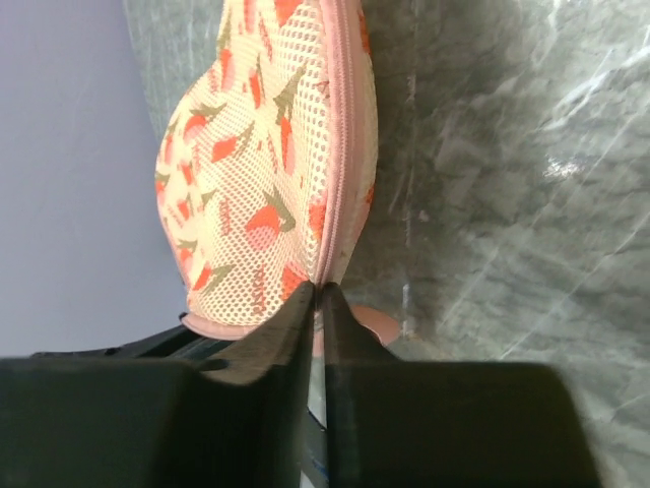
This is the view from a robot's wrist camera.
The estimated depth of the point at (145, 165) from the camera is 24.5 inches.
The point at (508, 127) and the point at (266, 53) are 4.1 inches apart.
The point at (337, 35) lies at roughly 5.0 inches from the camera.
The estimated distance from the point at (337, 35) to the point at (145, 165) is 22.8 inches.
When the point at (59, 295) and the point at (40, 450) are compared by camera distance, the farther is the point at (59, 295).
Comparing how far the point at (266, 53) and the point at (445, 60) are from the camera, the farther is the point at (266, 53).
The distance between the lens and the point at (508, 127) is 5.3 inches.
